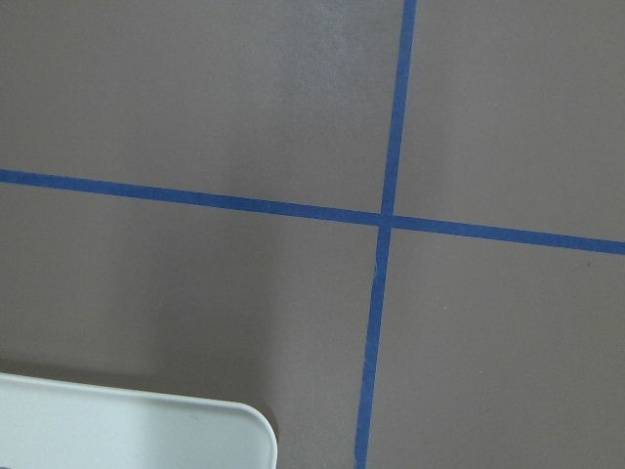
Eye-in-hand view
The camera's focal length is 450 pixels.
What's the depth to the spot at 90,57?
It's 35.9 centimetres away.
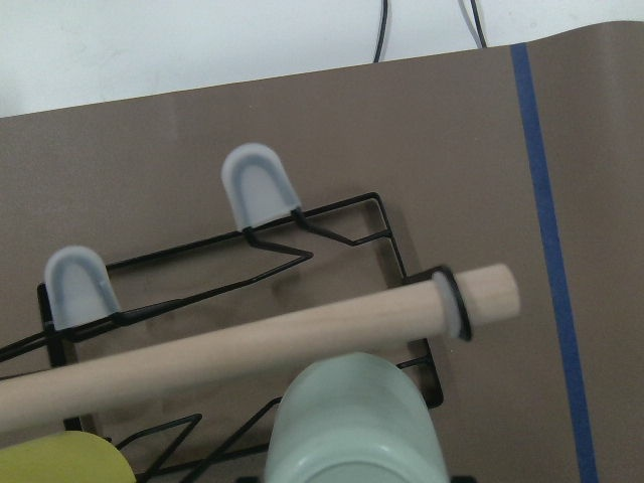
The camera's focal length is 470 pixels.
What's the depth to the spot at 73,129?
It's 32.8 centimetres away.
